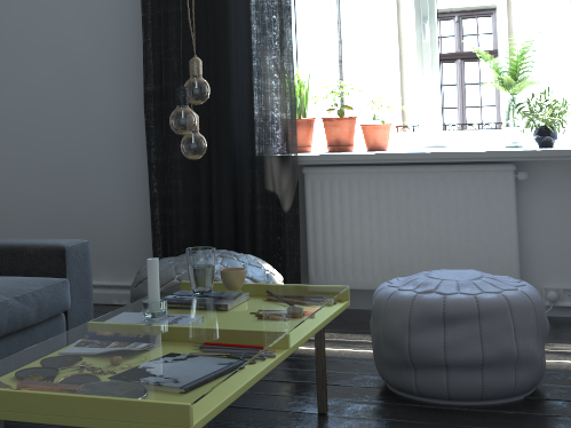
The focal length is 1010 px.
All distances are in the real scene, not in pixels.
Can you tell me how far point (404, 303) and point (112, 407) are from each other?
5.16 feet

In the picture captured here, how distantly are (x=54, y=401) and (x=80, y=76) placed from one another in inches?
133

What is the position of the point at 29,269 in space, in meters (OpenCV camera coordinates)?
(-1.03, 0.23, 4.05)

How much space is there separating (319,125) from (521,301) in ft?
7.14

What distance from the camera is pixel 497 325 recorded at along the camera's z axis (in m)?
3.45

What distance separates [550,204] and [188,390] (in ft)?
17.0

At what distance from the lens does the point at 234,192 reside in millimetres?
5004

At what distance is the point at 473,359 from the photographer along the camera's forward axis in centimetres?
344

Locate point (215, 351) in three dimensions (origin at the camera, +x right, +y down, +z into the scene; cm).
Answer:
(-63, 122, 926)

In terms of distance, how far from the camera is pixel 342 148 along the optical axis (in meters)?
5.12

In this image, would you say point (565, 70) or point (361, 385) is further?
point (565, 70)

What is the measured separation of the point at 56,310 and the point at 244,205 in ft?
4.37

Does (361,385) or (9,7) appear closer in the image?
(361,385)

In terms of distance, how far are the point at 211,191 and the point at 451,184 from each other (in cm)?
115

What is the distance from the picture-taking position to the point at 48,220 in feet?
17.9

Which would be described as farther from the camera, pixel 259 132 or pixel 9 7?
pixel 9 7

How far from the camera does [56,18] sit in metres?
5.32

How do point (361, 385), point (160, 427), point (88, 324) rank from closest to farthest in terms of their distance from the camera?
point (160, 427), point (361, 385), point (88, 324)

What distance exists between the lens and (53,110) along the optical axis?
5381 millimetres

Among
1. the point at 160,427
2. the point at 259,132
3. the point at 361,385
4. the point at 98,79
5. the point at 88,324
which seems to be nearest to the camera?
the point at 160,427

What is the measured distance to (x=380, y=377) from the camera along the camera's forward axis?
3.85 m

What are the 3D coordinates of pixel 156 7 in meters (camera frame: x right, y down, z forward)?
(-0.65, -1.04, 5.01)

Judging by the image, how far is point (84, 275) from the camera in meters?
4.14
